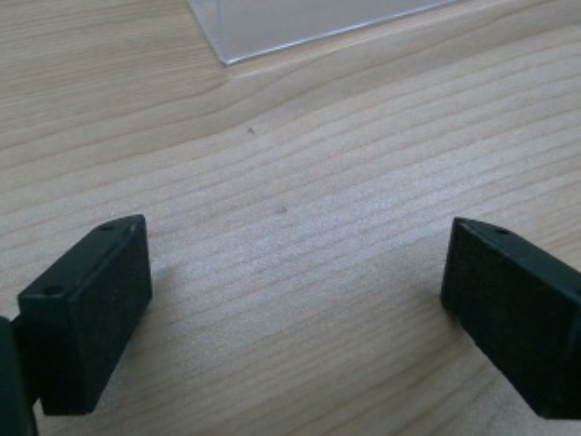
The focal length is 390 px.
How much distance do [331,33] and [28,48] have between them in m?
0.116

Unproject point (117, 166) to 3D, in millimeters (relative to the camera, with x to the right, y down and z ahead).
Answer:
(-54, -16, 119)

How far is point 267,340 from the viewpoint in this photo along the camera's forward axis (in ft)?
0.322

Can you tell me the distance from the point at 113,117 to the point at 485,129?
0.125 m

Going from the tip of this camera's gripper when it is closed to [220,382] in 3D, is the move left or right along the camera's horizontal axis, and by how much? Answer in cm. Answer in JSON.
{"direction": "left", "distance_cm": 1.8}

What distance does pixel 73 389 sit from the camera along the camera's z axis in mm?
60

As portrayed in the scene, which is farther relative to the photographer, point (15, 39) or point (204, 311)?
point (15, 39)

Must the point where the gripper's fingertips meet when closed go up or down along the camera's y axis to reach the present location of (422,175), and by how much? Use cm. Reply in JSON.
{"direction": "up", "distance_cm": 1.9}

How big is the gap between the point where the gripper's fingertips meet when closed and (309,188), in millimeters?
18

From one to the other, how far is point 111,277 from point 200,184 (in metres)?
0.055

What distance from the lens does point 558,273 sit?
6.8 cm

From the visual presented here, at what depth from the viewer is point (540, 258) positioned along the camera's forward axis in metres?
0.073

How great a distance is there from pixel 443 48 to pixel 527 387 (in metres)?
0.128

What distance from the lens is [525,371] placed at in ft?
0.233

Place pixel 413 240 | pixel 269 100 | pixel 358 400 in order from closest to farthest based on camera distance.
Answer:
pixel 358 400 → pixel 413 240 → pixel 269 100

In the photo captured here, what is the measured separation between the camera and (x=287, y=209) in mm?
116

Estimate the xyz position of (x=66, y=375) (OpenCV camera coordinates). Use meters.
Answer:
(-0.036, 0.025, 0.059)

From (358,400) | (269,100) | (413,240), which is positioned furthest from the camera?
(269,100)

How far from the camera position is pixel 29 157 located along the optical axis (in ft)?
0.387

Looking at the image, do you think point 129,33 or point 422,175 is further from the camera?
point 129,33

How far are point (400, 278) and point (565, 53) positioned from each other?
0.120m

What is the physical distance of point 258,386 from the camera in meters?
0.093

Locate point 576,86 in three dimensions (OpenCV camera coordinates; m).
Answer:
(0.103, -0.048, 0.149)

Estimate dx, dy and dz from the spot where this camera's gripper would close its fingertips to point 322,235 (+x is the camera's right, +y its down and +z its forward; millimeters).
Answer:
(8, -1, 1)

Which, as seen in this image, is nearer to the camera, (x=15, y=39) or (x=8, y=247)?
(x=8, y=247)

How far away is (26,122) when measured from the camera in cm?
12.4

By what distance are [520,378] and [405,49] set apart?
123 millimetres
